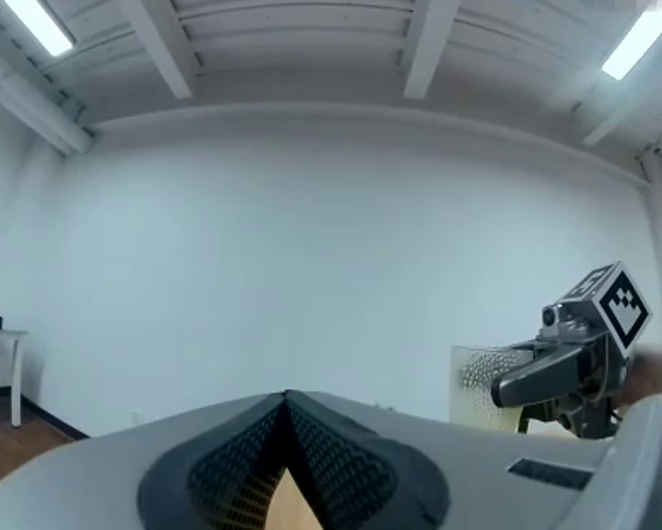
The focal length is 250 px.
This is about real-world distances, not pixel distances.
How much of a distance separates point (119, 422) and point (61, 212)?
5.021 feet

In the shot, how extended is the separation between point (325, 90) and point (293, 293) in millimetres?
1123

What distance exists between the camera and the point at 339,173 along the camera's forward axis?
129.7 centimetres

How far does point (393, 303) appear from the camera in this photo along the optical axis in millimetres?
1181

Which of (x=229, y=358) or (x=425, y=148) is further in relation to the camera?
(x=425, y=148)

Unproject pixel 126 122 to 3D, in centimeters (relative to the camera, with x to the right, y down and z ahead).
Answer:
(-140.7, -101.3, 129.3)

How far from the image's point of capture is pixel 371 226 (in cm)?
125.1

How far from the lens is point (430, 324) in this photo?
1161 mm

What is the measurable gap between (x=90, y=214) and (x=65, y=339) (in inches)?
33.52

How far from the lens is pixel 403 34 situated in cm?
106.6

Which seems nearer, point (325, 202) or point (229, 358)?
point (229, 358)

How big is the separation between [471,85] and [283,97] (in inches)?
45.42

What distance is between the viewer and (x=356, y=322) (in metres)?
1.162

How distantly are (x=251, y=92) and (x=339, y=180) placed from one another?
738 mm

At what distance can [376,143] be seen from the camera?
133.1 cm

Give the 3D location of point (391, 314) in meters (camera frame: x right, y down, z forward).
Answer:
(0.281, 0.225, 1.171)

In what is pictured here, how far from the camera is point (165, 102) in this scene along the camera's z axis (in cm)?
124.4

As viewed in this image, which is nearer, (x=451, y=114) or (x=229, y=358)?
(x=229, y=358)

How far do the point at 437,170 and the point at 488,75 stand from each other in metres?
0.738

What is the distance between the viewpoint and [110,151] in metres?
1.332

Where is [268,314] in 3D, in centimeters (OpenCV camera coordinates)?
(-29.0, 23.4, 116.3)
